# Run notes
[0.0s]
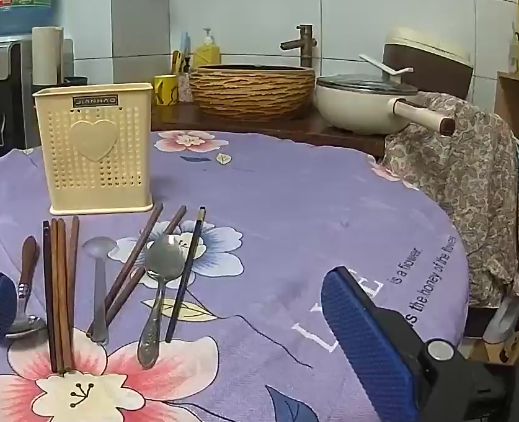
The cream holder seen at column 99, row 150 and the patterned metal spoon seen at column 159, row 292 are 20 cm apart.
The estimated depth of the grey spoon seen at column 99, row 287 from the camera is 31 cm.
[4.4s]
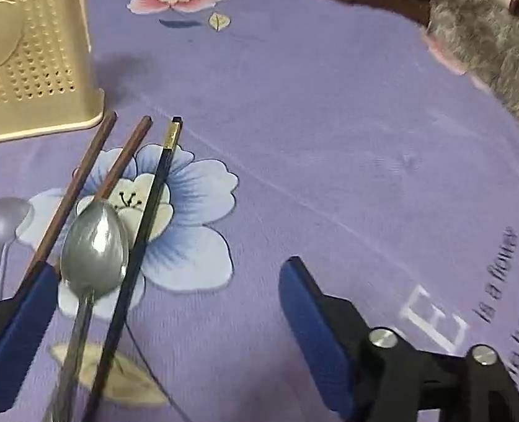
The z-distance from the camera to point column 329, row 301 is 10 cm.
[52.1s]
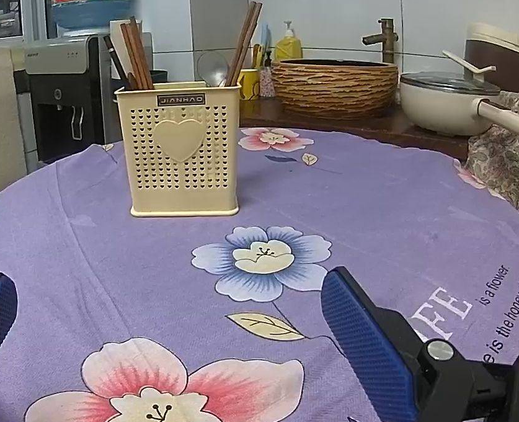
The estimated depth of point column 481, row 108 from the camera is 73 cm.
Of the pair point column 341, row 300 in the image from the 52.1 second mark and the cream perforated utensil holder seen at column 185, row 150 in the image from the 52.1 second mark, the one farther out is the cream perforated utensil holder seen at column 185, row 150 in the image from the 52.1 second mark.
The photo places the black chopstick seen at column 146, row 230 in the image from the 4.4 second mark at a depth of 21 cm.
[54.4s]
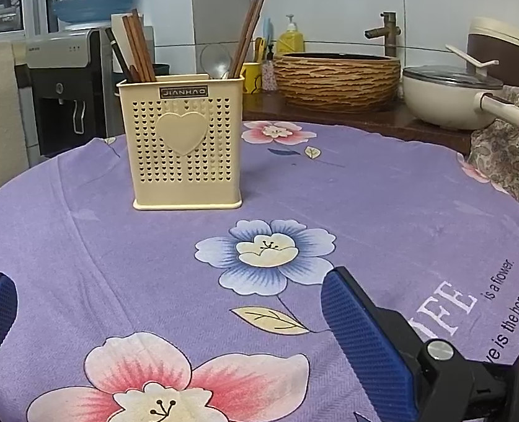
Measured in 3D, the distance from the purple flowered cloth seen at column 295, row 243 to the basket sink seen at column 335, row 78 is 65 cm.
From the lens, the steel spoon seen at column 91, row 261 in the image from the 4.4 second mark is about 18 cm away.
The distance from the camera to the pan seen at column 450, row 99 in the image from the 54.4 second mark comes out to 77 cm.
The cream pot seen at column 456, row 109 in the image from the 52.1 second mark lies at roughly 77 cm from the camera.
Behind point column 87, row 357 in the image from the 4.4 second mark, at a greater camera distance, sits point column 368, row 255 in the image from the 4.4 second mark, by 5 cm.
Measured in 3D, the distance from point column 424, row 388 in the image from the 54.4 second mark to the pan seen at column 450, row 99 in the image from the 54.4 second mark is 86 cm.
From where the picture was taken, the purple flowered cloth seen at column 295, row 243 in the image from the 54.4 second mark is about 39 cm away.
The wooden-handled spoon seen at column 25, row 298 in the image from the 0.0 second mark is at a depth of 27 cm.
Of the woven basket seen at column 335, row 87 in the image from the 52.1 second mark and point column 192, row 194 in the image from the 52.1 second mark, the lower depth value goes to point column 192, row 194 in the image from the 52.1 second mark.
